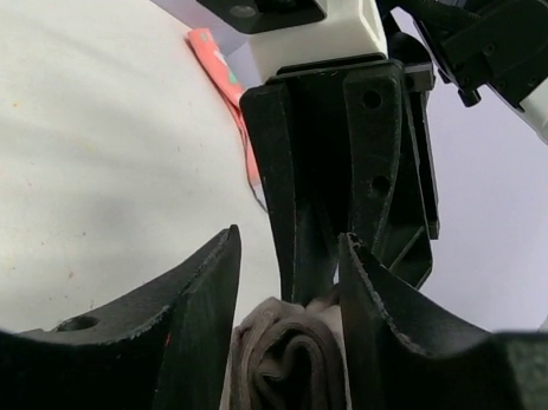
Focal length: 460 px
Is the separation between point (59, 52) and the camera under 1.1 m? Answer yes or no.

yes

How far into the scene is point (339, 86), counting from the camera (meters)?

0.186 m

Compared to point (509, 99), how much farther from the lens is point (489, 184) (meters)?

0.468 m

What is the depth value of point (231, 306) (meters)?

0.132 m

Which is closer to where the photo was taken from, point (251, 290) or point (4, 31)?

point (4, 31)

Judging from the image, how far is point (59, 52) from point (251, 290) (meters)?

0.332 m

